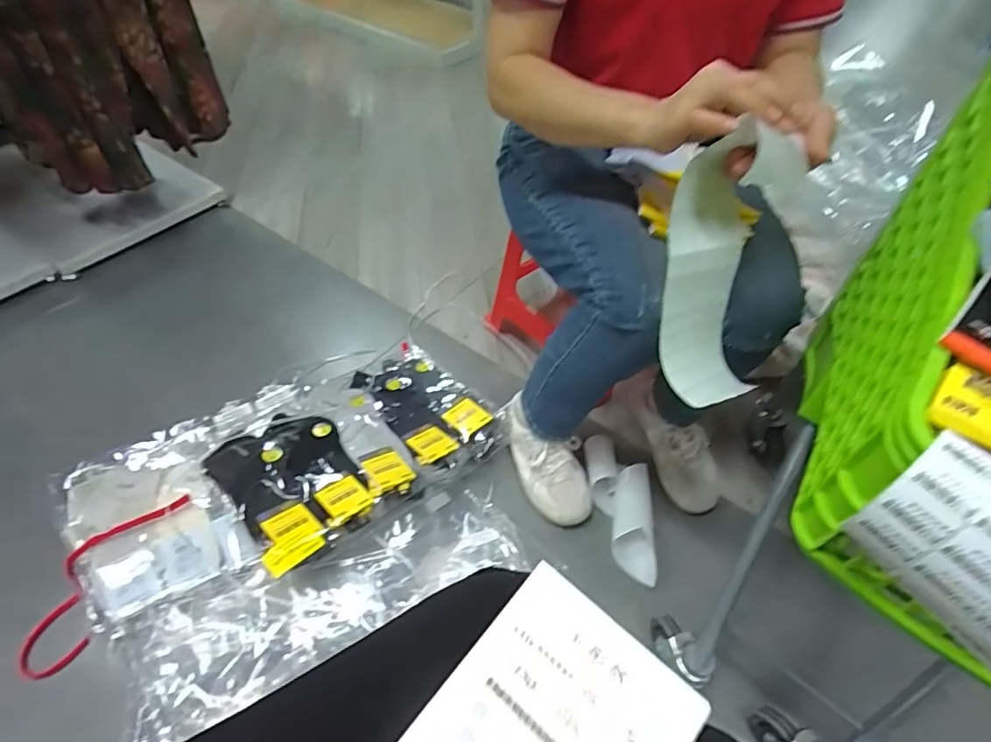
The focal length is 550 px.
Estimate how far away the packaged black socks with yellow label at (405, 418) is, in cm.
94.0
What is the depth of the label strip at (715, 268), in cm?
55.8
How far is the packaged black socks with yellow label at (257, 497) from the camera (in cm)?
76.3
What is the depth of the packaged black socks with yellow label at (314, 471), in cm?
81.5
